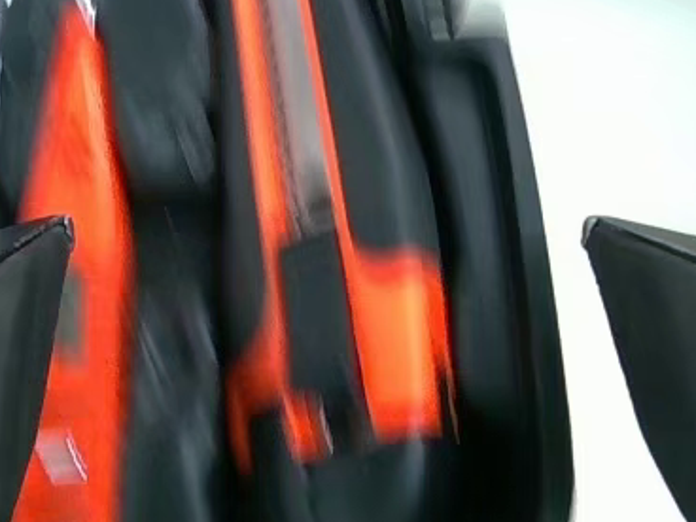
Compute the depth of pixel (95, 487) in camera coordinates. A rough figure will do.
roughly 107 mm
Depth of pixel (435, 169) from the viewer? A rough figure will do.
roughly 130 mm
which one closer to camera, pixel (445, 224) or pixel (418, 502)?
pixel (418, 502)
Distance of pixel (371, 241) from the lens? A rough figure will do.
roughly 118 mm
